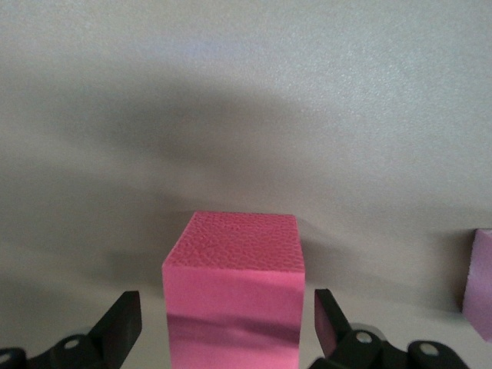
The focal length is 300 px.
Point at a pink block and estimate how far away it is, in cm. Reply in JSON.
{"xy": [233, 270], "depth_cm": 11.4}
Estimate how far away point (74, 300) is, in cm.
20.0
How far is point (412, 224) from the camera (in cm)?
16.7
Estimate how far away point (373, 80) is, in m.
0.148
